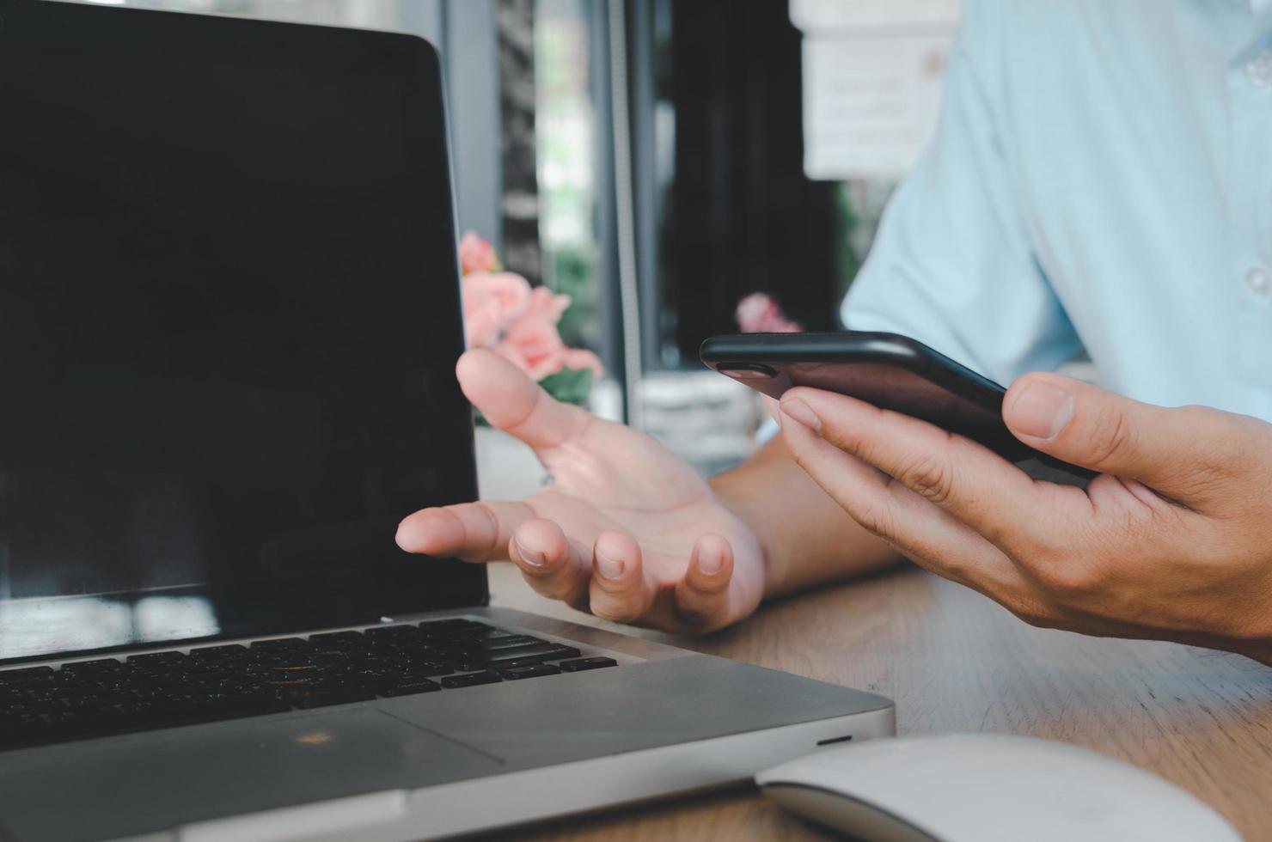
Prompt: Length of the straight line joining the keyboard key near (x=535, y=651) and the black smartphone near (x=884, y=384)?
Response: ~15.5 cm.

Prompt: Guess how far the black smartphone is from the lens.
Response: ~53.8 cm.

